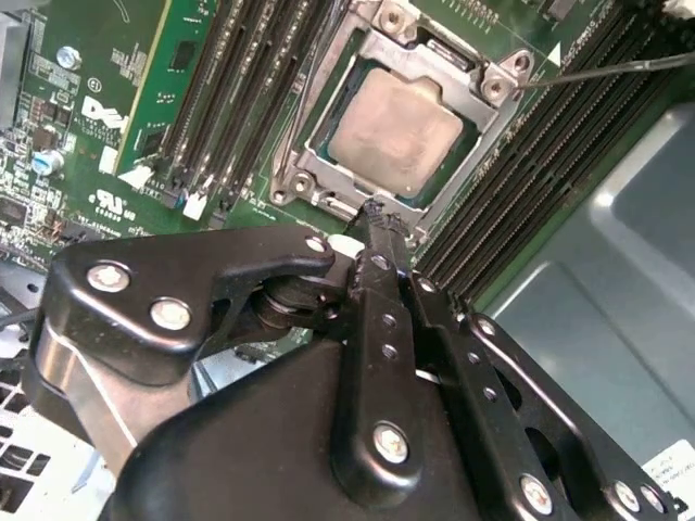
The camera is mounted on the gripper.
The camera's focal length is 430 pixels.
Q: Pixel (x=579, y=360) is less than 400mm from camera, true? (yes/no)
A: Yes.
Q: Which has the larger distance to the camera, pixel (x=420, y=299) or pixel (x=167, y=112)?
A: Pixel (x=167, y=112).
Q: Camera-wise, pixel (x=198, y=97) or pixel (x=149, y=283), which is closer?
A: Pixel (x=149, y=283).
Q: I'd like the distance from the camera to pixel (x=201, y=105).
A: 166mm.
